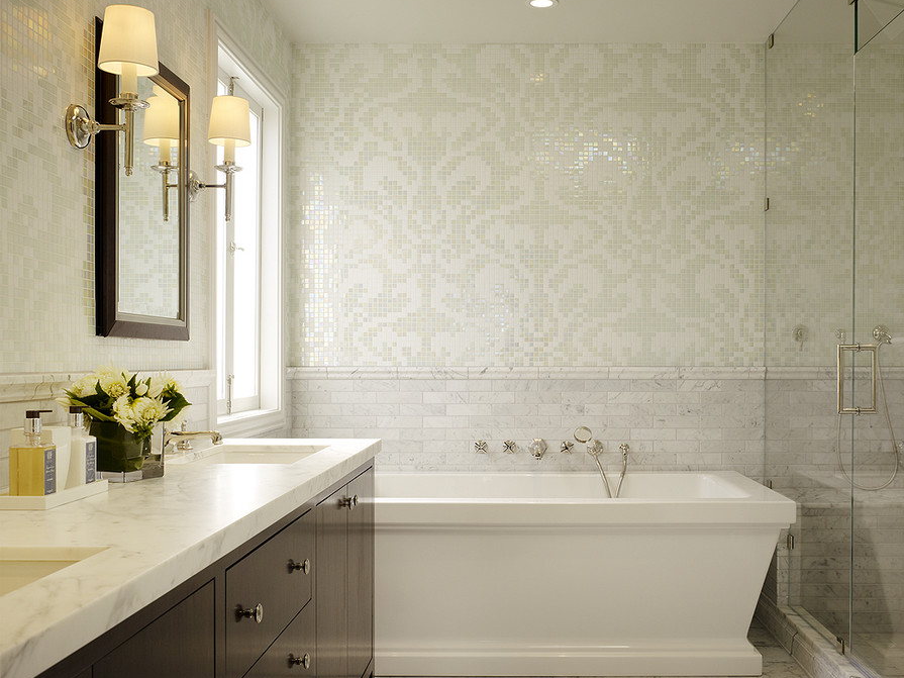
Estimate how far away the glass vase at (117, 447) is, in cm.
177.8
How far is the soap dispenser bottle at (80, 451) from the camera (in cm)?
160.7
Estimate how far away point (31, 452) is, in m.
1.471
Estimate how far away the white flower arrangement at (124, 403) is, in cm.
179.9
